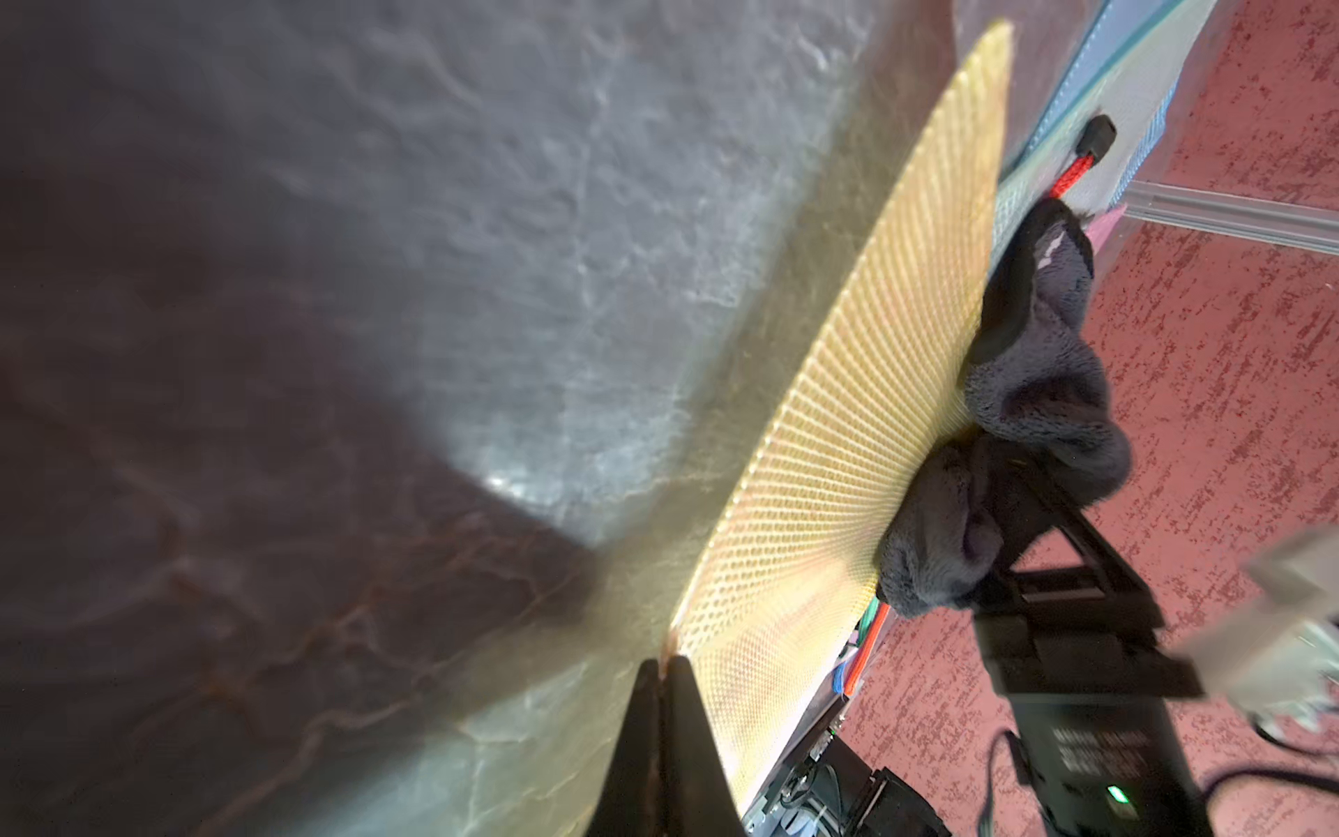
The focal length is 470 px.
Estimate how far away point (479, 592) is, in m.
0.066
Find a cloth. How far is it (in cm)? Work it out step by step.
Location: (969, 521)
Edges: (966, 402), (1128, 471)
Span in pixels = √((1128 - 966)² + (471 - 402)²) = 176 px
Physical span ≈ 8.6 cm
Depth = focal length · physical span / span in pixels = 470 · 8.6 / 176 = 23.0 cm
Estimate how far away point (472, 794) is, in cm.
8.8
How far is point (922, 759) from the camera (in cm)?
75.2
